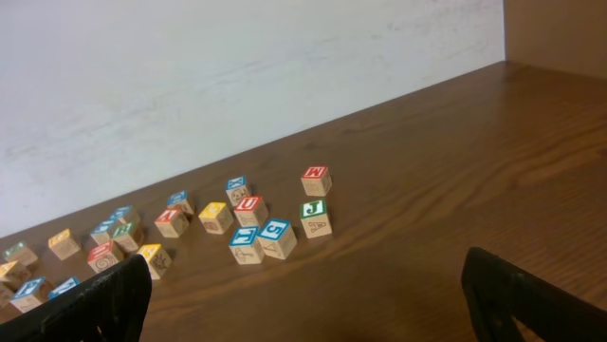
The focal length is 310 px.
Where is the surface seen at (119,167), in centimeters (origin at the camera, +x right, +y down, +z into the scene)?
(-35.0, -0.4, 58.9)

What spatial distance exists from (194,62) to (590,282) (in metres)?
0.573

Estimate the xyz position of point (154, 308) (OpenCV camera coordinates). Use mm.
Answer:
(-161, 152, 335)

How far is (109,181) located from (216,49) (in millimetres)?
332

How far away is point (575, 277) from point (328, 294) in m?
0.195

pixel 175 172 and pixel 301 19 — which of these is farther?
pixel 175 172

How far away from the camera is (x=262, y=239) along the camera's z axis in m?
0.334

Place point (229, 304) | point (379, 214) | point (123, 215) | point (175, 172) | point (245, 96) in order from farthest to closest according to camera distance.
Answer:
point (175, 172) > point (245, 96) > point (123, 215) > point (379, 214) > point (229, 304)

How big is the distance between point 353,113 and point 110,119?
0.456 meters

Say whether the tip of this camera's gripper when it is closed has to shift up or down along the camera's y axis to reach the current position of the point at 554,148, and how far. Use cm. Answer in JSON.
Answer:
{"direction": "up", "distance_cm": 6.0}

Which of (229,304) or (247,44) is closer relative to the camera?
(229,304)

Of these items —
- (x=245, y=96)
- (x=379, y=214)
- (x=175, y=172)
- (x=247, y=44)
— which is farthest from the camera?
(x=175, y=172)

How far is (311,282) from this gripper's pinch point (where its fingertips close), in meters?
0.223

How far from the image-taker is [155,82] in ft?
1.758

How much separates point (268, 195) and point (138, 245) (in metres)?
0.198

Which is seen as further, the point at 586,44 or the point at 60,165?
the point at 60,165

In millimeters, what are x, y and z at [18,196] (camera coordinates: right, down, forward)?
(-533, 50, 575)

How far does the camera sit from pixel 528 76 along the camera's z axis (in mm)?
546

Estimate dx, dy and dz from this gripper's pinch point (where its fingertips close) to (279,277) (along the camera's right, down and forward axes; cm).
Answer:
(-2.2, 7.8, 22.6)

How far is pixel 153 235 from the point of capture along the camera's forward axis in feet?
1.505

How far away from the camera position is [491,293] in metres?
0.081

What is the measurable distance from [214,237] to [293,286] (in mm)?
151

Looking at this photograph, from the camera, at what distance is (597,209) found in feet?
0.915

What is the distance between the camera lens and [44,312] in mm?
63

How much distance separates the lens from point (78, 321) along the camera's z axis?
64 millimetres

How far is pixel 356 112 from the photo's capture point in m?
0.629

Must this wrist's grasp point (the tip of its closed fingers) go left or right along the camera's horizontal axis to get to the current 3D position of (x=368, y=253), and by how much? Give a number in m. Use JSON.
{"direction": "right", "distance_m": 0.070}
